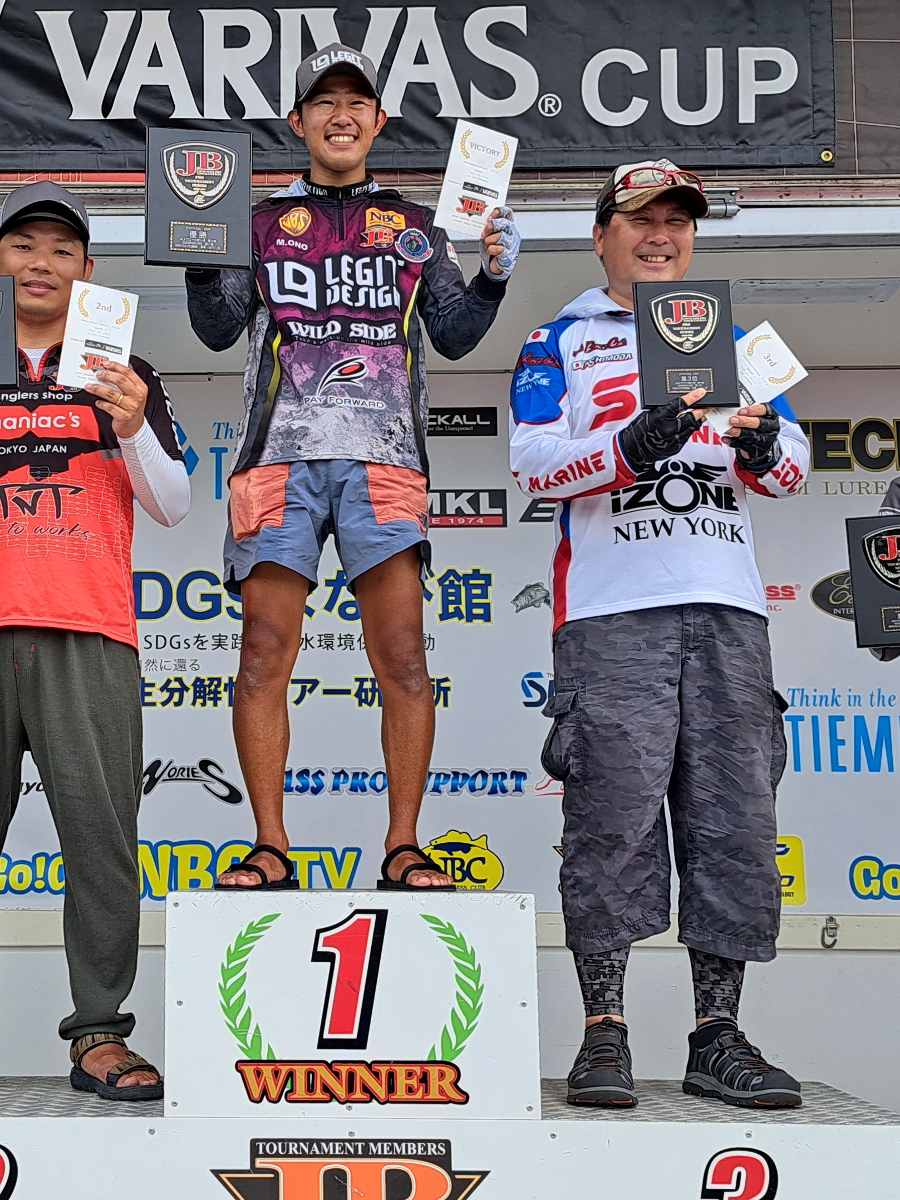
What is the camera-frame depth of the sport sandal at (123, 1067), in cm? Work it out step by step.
Edges: (68, 1078), (162, 1079)
Actual size across the line of sight ≈ 17.0 cm
Size in the image = √((162 - 68)² + (1079 - 1078)²) = 94 px
Focal length ≈ 1780 px
Distance = focal length × actual size / size in the image = 1780 × 17.0 / 94 = 321.9 cm
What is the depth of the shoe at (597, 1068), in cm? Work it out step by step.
Edges: (602, 1018), (602, 1108)
Actual size across the line of sight ≈ 16.1 cm
Size in the image = 1108 - 1018 = 90 px
Distance = focal length × actual size / size in the image = 1780 × 16.1 / 90 = 318.4 cm
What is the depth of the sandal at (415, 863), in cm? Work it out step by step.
Edges: (377, 887), (457, 888)
Actual size across the line of sight ≈ 14.9 cm
Size in the image = √((457 - 377)² + (888 - 887)²) = 80 px
Distance = focal length × actual size / size in the image = 1780 × 14.9 / 80 = 331.5 cm
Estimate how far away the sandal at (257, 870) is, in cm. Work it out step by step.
Edges: (215, 883), (300, 883)
Actual size across the line of sight ≈ 15.7 cm
Size in the image = 300 - 215 = 85 px
Distance = focal length × actual size / size in the image = 1780 × 15.7 / 85 = 328.8 cm
